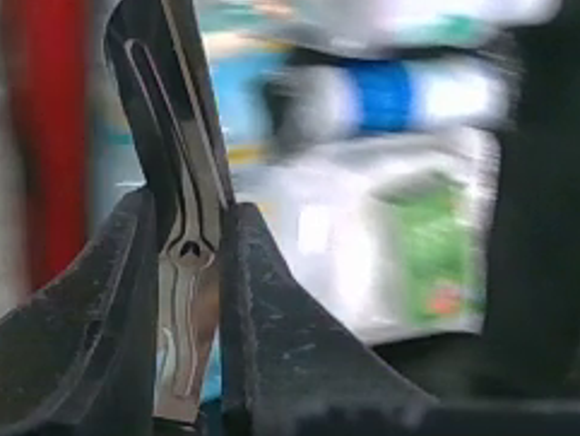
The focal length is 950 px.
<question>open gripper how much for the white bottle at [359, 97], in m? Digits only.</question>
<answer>0.028</answer>
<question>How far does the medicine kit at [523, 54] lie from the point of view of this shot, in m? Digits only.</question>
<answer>0.416</answer>
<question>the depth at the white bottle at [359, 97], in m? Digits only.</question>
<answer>0.375</answer>
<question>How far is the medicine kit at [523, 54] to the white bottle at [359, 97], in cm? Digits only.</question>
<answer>9.0</answer>
